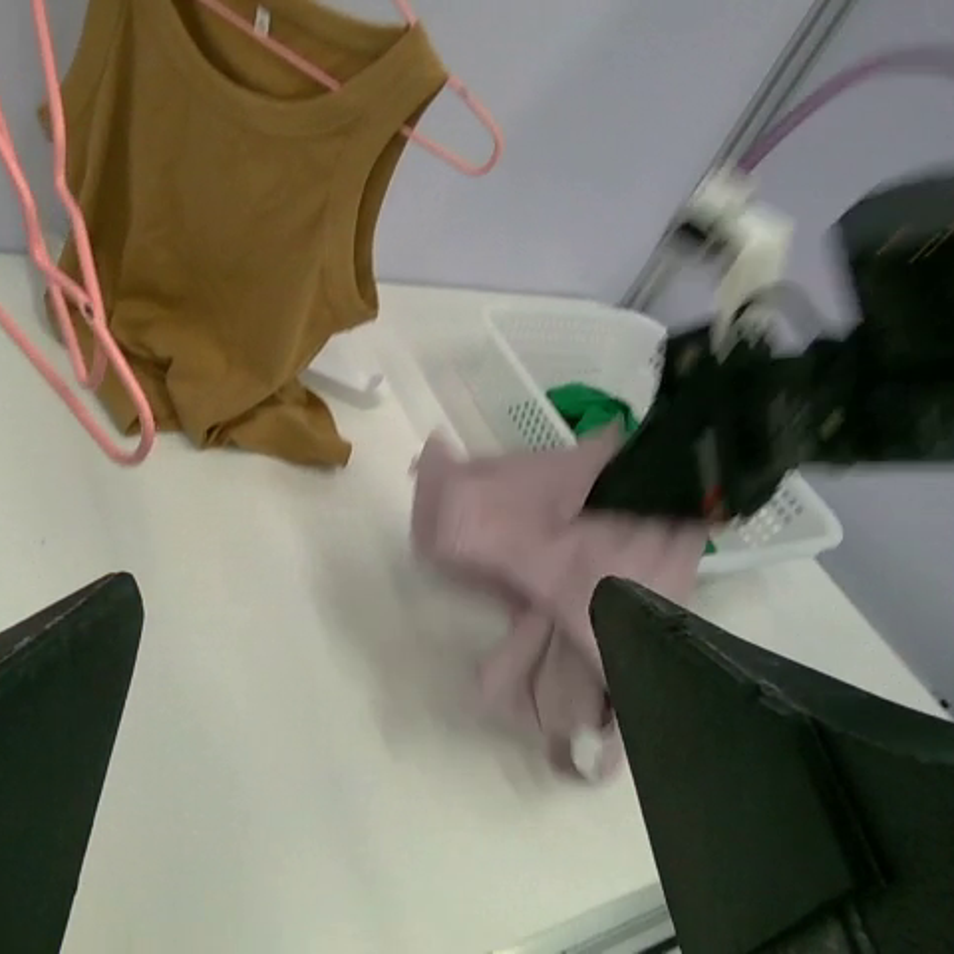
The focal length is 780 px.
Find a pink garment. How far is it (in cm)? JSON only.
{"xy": [501, 525], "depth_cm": 45.9}
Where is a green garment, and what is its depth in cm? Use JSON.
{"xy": [585, 408], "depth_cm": 83.3}
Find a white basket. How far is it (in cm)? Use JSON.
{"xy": [535, 348], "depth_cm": 86.4}
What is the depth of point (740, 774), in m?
0.089
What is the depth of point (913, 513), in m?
0.853
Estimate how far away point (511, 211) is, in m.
0.971
